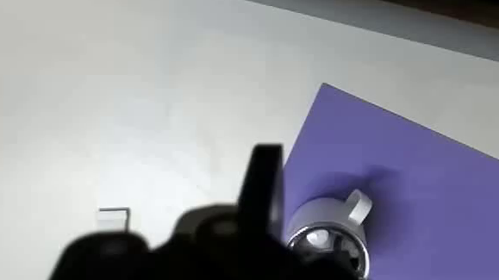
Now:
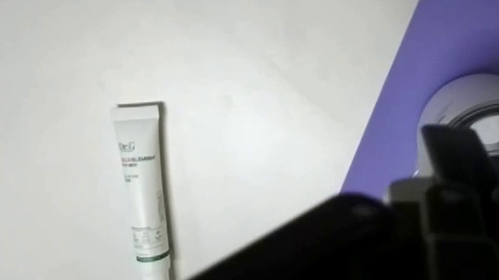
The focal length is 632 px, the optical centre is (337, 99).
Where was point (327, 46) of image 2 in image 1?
[235, 177]
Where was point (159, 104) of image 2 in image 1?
[126, 209]
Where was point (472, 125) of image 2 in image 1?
[308, 234]
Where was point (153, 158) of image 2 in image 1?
hidden
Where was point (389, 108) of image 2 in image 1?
hidden
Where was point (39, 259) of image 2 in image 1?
out of view
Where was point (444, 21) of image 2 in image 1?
[306, 164]
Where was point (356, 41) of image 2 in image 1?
hidden
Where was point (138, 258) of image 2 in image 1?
out of view
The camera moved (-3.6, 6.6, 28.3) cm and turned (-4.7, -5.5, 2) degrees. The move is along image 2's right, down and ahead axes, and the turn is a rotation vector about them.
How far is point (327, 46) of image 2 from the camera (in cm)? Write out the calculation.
In image 1: (235, 177)
Lens distortion: small
With the camera's turn undone = (235, 177) rotated by (4.7, 5.5, -2) degrees = (299, 127)
Parallax in y = 127 - 46 = 81 px
Pixels from centre = 127 - 99 = 28 px
Depth = (focal length * move down - pixels from centre * move ahead) / parallax = (632 * 6.6 - 28 * 28.3) / 81 = (4171.2 - 792.4) / 81 = 3378.8 / 81 = 41.7 cm
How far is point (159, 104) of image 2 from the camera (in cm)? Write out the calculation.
In image 1: (126, 209)
Lens distortion: small
With the camera's turn undone = (126, 209) rotated by (4.7, 5.5, -2) degrees = (196, 160)
Parallax in y = 160 - 104 = 56 px
Pixels from centre = 160 - 99 = 61 px
Depth = (focal length * move down - pixels from centre * move ahead) / parallax = (632 * 6.6 - 61 * 28.3) / 56 = (4171.2 - 1726.3) / 56 = 2444.9 / 56 = 43.7 cm
